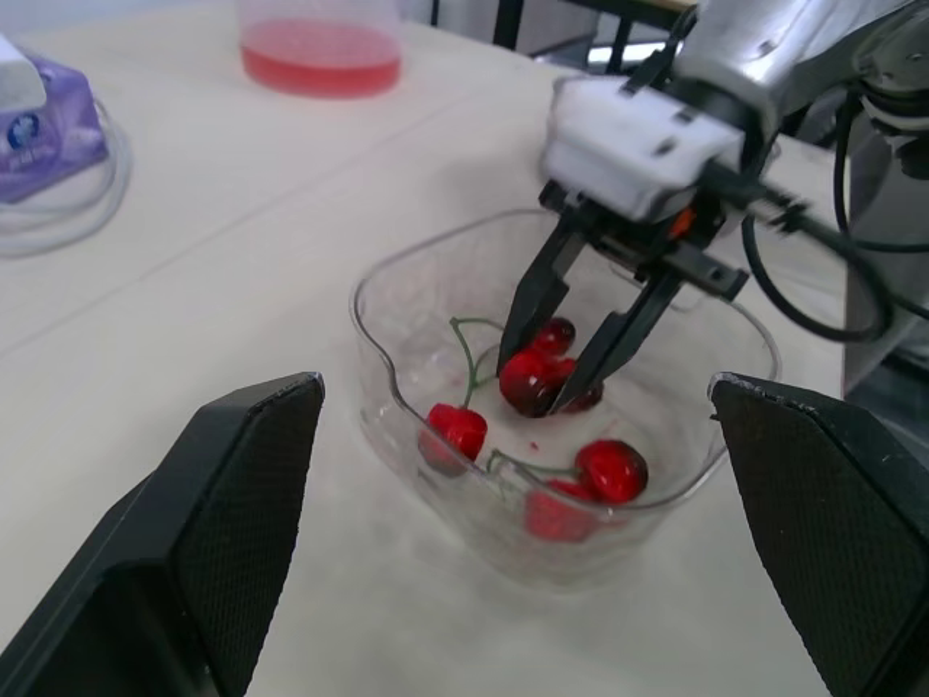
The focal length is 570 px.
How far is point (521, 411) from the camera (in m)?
0.281
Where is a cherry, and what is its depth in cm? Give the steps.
Position in the image: (611, 468)
Edges: (588, 446), (637, 496)
Apparent size = √((637 − 588)² + (496 − 446)²) = 70 px
Actual size ≈ 3.0 cm
Distance from the camera = focal length × actual size ÷ apparent size = 570 × 3.0 ÷ 70 = 24.4 cm
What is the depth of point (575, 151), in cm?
16.7
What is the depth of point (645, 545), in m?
0.246
